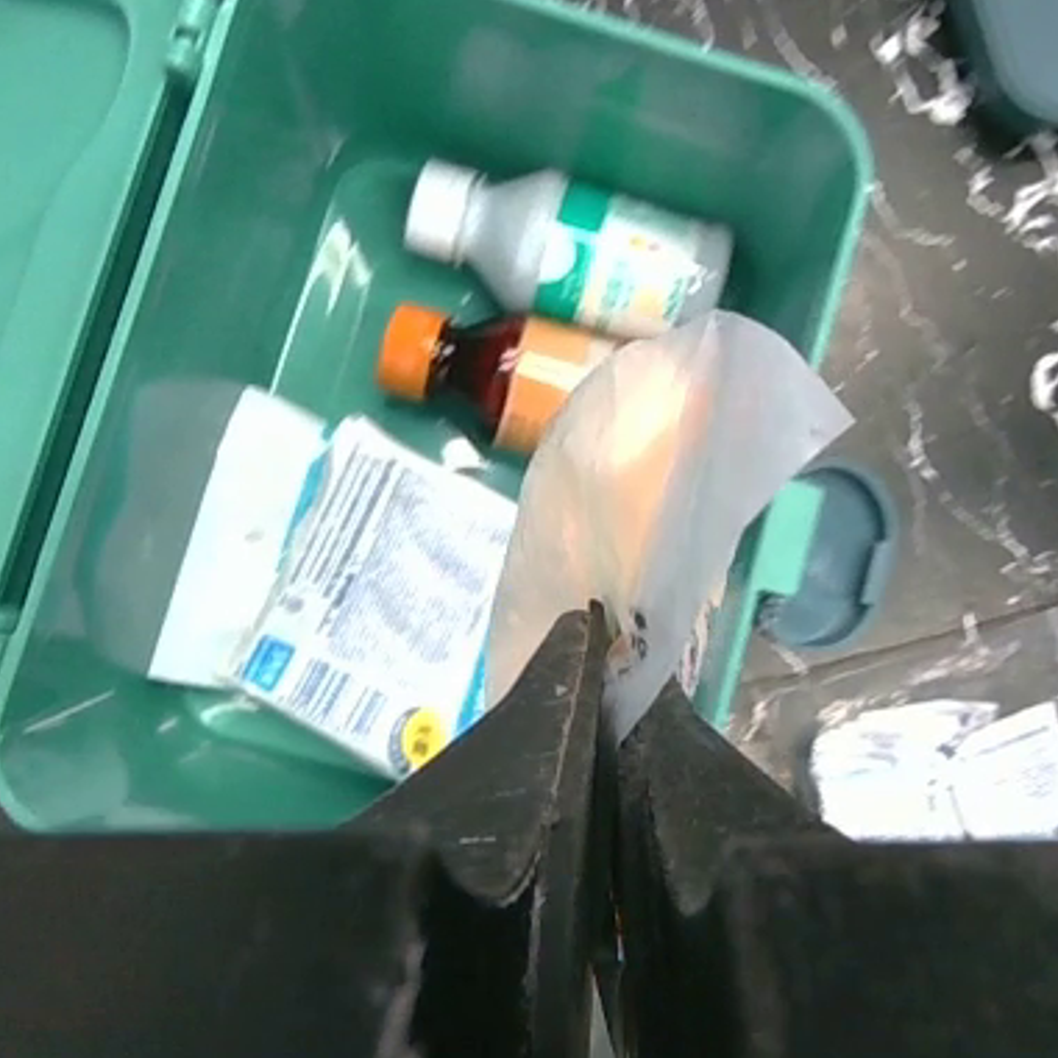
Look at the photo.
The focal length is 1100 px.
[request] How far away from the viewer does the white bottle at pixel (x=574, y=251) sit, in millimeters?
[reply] 331 millimeters.
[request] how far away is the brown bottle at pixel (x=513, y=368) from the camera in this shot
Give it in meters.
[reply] 0.328 meters from the camera.
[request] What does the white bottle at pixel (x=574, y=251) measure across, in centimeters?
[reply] Maybe 4.1 centimeters.
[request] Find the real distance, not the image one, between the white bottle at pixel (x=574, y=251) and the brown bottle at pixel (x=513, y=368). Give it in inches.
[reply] Just about 1.6 inches.
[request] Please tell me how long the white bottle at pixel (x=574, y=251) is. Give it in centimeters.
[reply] 9.8 centimeters, roughly.
